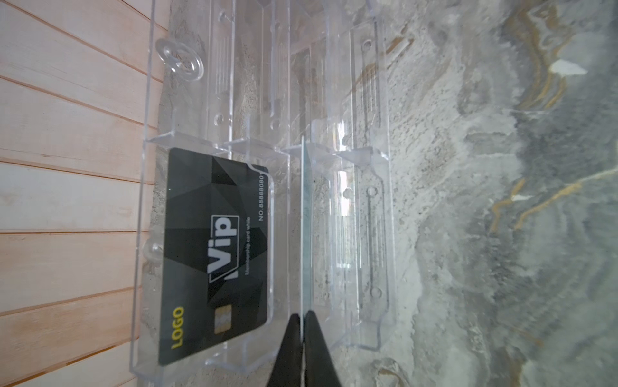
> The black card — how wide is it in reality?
Approximately 56 mm.
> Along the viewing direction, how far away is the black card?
Approximately 112 mm.
